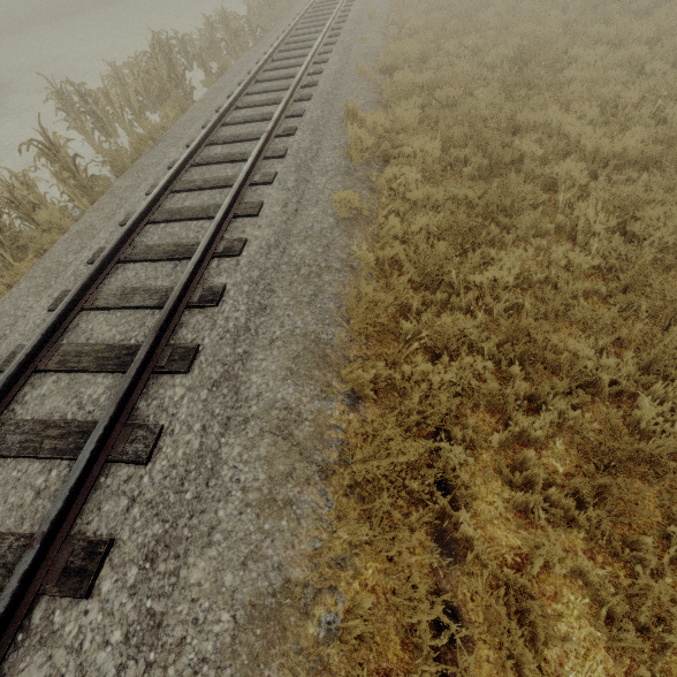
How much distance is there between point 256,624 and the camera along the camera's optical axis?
265 cm

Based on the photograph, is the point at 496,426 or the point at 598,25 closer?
the point at 496,426

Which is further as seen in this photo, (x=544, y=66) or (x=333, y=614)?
(x=544, y=66)

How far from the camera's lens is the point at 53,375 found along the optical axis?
4329 millimetres

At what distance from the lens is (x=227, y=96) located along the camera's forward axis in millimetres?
9983

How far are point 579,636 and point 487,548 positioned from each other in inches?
30.7

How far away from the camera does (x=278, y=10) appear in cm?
1787

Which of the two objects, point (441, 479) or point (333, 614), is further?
point (441, 479)

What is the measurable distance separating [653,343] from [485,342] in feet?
5.48

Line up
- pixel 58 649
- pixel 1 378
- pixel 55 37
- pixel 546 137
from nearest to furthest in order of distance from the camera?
1. pixel 58 649
2. pixel 1 378
3. pixel 546 137
4. pixel 55 37

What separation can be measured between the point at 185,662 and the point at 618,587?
3.26m

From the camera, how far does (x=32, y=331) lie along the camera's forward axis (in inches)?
194

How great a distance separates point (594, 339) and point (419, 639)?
344 centimetres

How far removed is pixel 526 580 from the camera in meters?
2.73

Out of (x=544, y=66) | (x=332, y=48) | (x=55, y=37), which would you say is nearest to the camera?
(x=544, y=66)

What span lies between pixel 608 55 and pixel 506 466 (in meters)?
11.1

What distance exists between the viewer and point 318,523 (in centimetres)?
310

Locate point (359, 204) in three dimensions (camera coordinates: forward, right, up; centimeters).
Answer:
(605, 36, 222)

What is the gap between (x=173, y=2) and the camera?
34525 mm

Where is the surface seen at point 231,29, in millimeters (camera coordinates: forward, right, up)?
(14294, -4142, 12063)

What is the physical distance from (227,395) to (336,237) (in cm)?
285

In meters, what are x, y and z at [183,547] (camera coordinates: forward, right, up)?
(3.03, -1.25, -1.69)

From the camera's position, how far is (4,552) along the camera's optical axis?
306 centimetres
